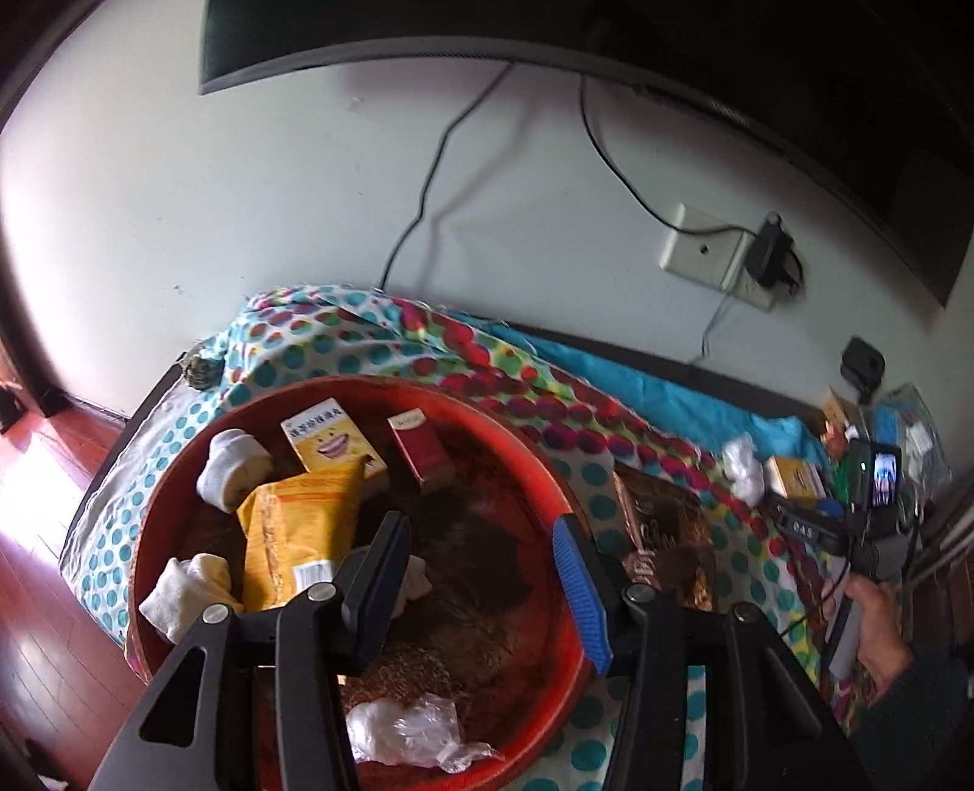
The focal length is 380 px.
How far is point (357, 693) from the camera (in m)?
0.178
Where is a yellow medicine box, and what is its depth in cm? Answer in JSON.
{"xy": [332, 435], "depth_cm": 27.2}
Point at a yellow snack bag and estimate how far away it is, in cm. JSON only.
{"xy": [298, 535], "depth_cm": 18.2}
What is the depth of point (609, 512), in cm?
29.2
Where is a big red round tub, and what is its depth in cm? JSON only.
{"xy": [183, 487], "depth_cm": 22.4}
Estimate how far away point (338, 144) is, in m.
0.315
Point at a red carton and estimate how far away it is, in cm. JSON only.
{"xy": [420, 452], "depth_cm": 27.5}
